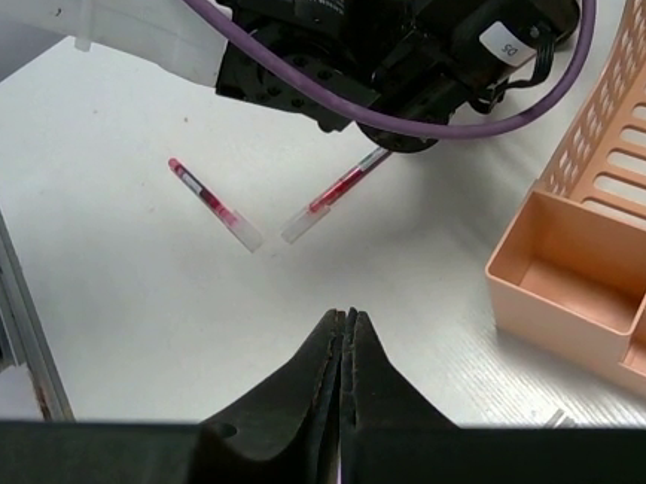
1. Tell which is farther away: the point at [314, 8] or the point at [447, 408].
Looks like the point at [447, 408].
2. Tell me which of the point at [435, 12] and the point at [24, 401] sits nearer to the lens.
the point at [435, 12]
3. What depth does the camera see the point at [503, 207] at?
Roughly 43.6 cm.
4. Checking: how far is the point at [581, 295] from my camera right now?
It's about 38.2 cm away.
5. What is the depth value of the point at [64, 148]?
I'd estimate 64.0 cm.
